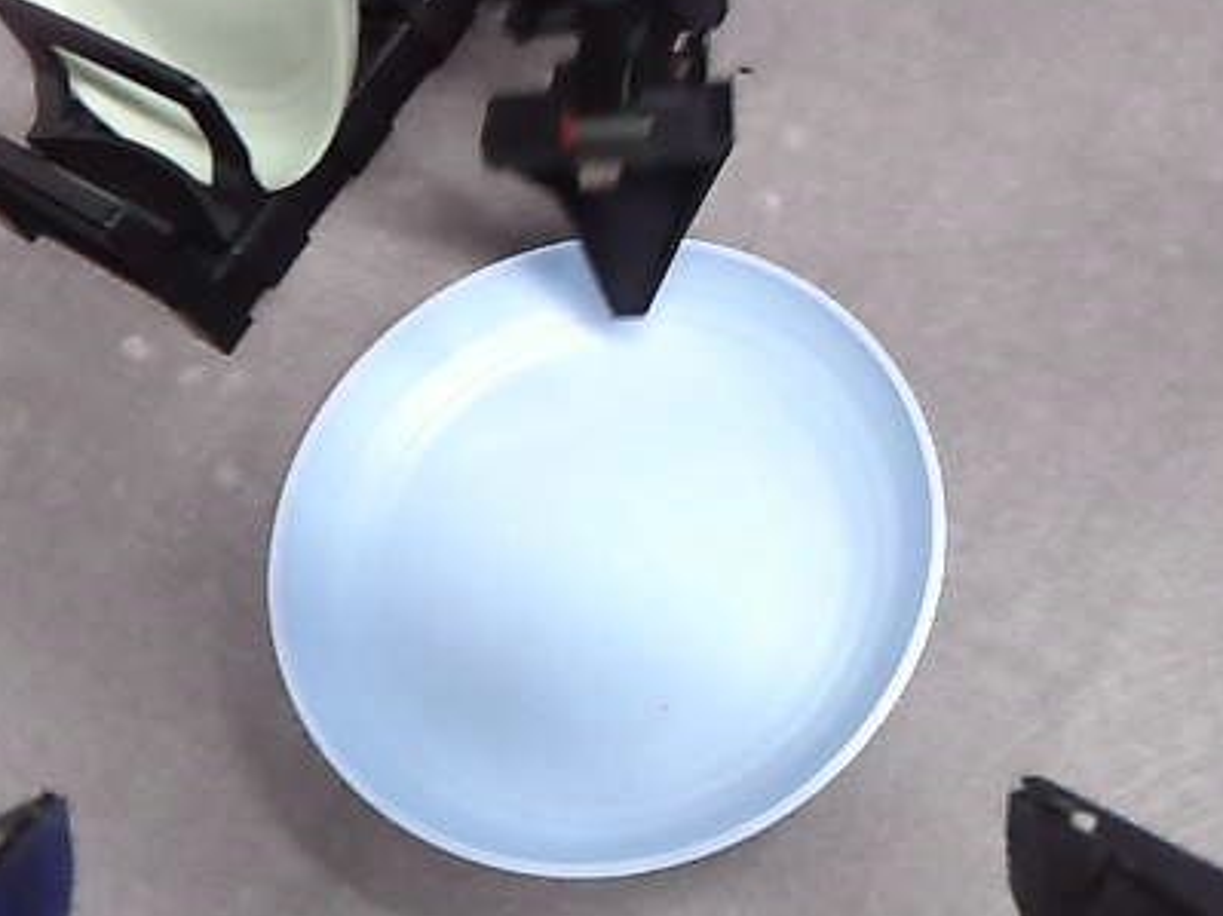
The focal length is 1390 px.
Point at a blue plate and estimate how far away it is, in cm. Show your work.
Pixel: (605, 571)
Edge pixels: (271, 559), (942, 559)
Span in the image = 942 - 271 = 671 px
Physical span ~ 19.9 cm
Distance = focal length * physical span / span in the image = 1390 * 19.9 / 671 = 41.2 cm
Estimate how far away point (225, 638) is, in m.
0.452
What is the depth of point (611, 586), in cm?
41.8
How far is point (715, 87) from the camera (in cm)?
39.1
